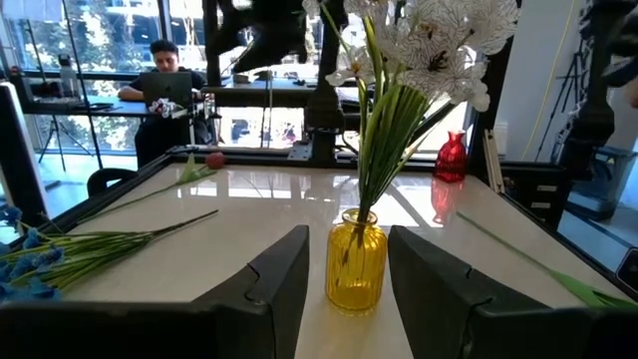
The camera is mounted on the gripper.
(1) Is it true that the yellow vase @ (357, 239) is closer to the camera than the red vase @ (451, 165)?
Solution: Yes.
(2) If the yellow vase @ (357, 239) and the red vase @ (451, 165) were towed in a line straight toward the camera, would the yellow vase @ (357, 239) be in front?
Solution: Yes.
